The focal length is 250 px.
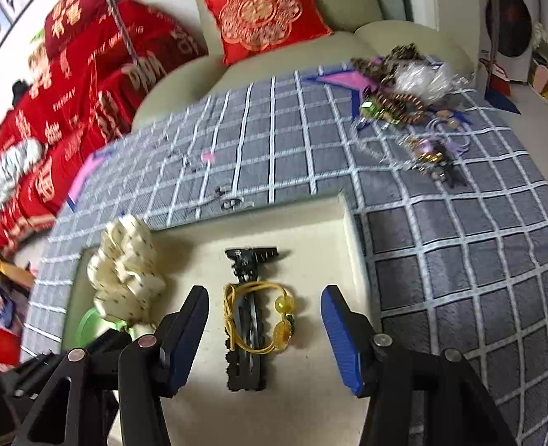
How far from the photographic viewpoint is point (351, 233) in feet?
0.535

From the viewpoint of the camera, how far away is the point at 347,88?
29.8cm

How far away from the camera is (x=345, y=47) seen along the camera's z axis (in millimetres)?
596

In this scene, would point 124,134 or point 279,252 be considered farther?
point 124,134

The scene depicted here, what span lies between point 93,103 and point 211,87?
61.2 cm

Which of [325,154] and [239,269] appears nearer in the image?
[239,269]

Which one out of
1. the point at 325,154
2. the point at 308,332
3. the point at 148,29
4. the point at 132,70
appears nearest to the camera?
the point at 308,332

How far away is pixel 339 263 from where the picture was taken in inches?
7.07

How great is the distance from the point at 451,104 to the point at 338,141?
0.166 metres

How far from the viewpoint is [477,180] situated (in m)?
0.180

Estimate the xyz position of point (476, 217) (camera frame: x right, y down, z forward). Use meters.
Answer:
(0.169, -0.006, 0.162)

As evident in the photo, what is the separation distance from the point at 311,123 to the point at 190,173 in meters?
0.155

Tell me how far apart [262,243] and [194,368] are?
114mm

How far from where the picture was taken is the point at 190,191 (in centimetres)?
27.3

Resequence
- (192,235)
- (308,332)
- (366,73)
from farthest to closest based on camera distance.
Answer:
(366,73), (192,235), (308,332)

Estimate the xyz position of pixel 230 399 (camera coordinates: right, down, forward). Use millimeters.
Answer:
(-29, 123, 144)

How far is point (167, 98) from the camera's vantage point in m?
0.635

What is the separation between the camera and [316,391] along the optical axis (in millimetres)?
136

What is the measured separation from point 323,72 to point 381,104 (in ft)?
0.496

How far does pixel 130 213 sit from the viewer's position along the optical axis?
292 mm

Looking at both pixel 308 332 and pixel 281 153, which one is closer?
pixel 308 332

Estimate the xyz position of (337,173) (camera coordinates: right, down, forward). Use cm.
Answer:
(5.8, -4.5, 22.5)

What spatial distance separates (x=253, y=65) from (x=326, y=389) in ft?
2.732
